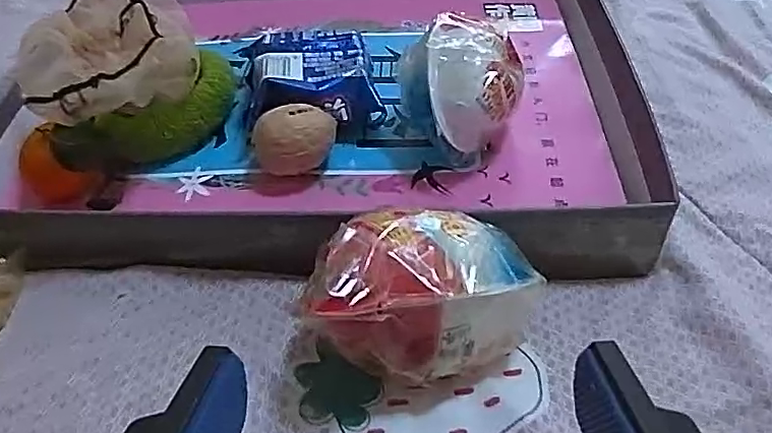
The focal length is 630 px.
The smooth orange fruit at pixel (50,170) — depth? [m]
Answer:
0.234 m.
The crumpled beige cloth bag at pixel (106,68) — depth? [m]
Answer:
0.236 m.
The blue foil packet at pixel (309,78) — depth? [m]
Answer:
0.266 m.
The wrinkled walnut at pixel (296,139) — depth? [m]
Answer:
0.241 m.
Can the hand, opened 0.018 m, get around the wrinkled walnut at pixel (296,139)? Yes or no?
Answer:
No.
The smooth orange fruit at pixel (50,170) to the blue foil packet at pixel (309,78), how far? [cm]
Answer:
12.1 cm.
